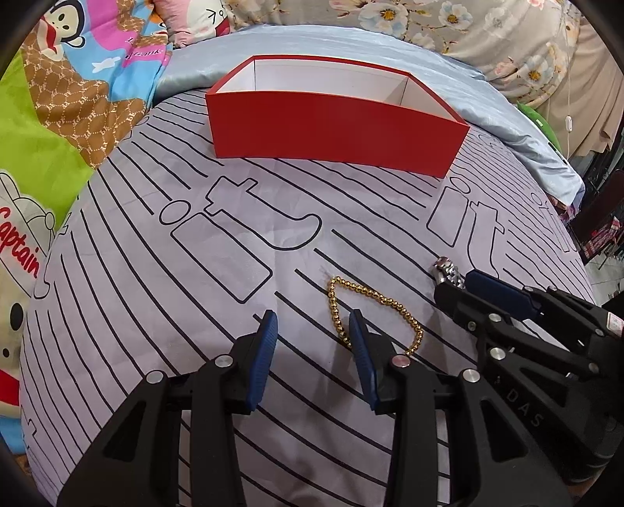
Which is the more faraway one, the surface at x=323, y=193 or the surface at x=132, y=110?
A) the surface at x=323, y=193
B) the surface at x=132, y=110
-> B
Roughly how far is the surface at x=132, y=110 from the surface at x=134, y=241 in the actual scene?
A) 53.5 centimeters
B) 29.0 centimeters
-> B
So how far is the surface at x=463, y=271 from the surface at x=323, y=193?
A) 12.3 centimeters
B) 21.9 centimeters
-> A
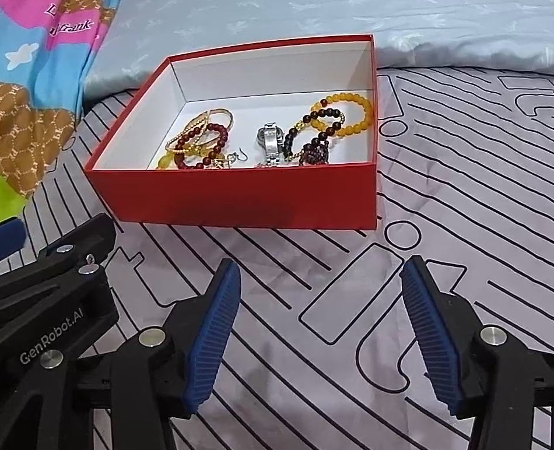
Which is the more faraway one, the surface at x=133, y=417 or the surface at x=416, y=207?
A) the surface at x=133, y=417
B) the surface at x=416, y=207
-> B
Roughly how far is the surface at x=544, y=327 from the surface at x=416, y=207 in the actual scene?
A) 12.9 centimeters
B) 8.6 centimeters
-> A
So how far is the surface at x=133, y=417 from the surface at x=266, y=183?
A) 55.4 centimeters
B) 38.3 centimeters
C) 26.4 centimeters
D) 18.2 centimeters
-> D
